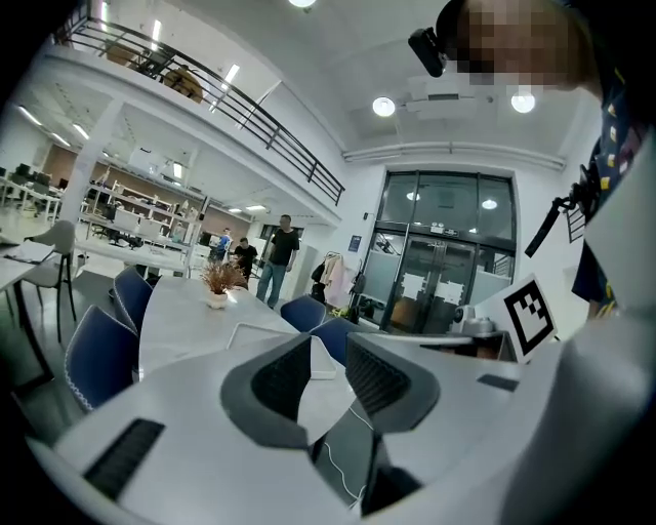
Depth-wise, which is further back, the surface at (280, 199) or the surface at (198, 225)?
The surface at (280, 199)
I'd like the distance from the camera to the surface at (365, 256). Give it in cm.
394 cm
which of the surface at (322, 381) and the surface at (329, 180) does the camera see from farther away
The surface at (329, 180)
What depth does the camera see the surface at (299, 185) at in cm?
311 cm
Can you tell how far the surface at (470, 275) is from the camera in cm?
256 cm
